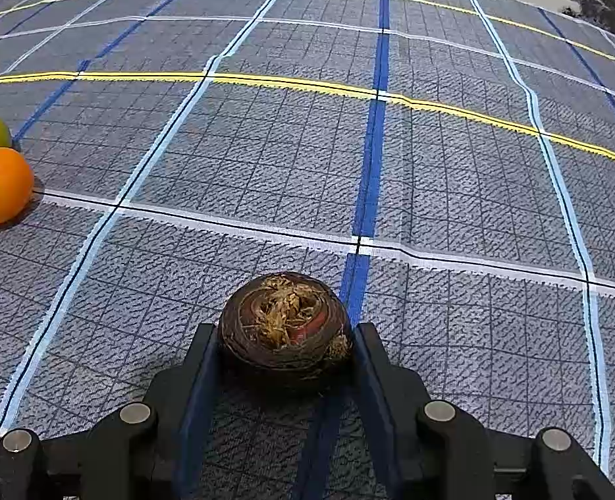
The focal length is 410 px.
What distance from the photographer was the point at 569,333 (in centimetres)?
13.1

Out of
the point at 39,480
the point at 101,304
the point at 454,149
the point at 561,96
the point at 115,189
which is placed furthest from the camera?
the point at 561,96

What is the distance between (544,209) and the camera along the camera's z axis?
170 mm

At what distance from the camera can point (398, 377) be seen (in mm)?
93

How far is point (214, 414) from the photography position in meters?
0.11

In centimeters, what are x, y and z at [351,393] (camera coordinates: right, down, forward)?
(1.4, 4.4, 11.9)

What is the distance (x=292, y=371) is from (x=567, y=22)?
54.1cm

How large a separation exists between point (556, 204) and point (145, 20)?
34.6 cm

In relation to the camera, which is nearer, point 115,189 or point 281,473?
point 281,473

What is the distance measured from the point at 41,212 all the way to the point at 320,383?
148 mm

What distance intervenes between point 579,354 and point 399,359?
0.07 metres

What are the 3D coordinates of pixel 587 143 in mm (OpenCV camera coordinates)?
(180, -65, 207)

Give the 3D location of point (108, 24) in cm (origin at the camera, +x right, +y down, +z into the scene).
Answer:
(-18.2, -20.7, 29.8)

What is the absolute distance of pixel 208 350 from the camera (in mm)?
102

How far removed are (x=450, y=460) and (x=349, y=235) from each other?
0.339ft

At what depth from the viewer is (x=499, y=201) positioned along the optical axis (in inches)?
6.75

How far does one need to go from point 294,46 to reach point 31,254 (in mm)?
213

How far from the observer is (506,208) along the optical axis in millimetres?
169

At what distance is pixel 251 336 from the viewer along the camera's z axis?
10.3cm

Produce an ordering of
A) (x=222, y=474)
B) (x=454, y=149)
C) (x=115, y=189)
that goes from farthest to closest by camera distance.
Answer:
(x=454, y=149) > (x=115, y=189) > (x=222, y=474)

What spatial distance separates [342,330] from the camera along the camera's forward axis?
0.351 feet

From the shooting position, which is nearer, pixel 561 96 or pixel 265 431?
pixel 265 431

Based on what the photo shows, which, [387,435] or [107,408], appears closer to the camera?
[387,435]
